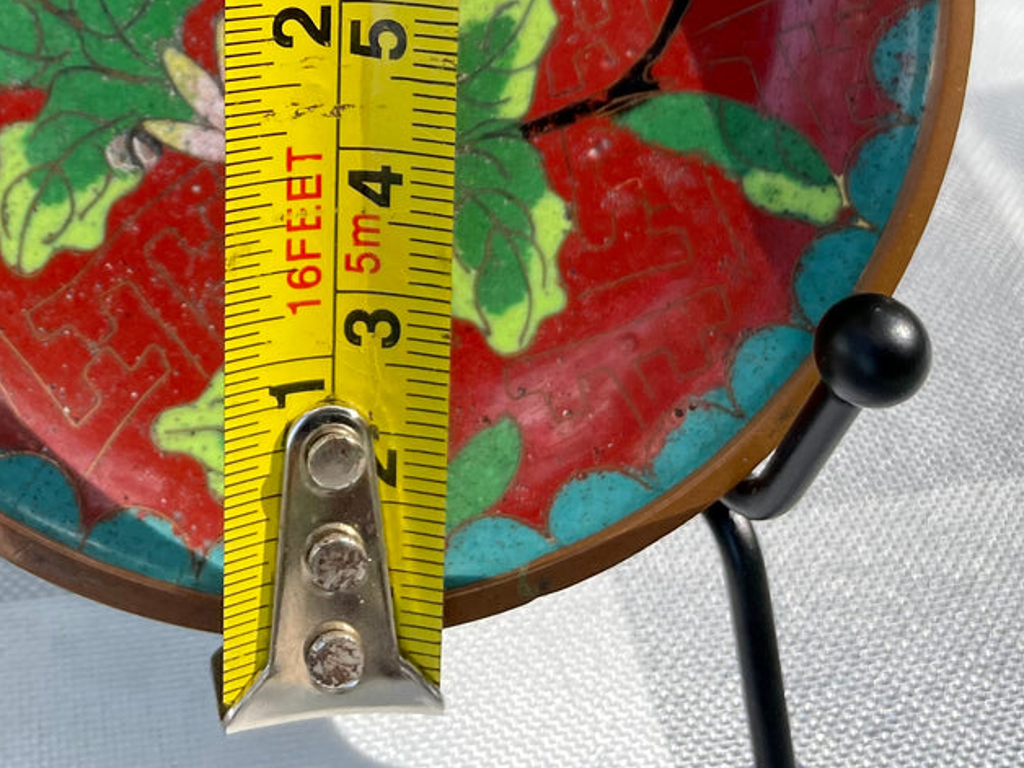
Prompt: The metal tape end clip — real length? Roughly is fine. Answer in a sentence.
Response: Lengthwise, the metal tape end clip comes in at around 2 centimetres.

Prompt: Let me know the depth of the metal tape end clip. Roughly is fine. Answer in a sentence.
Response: The depth of the metal tape end clip is 21 centimetres.

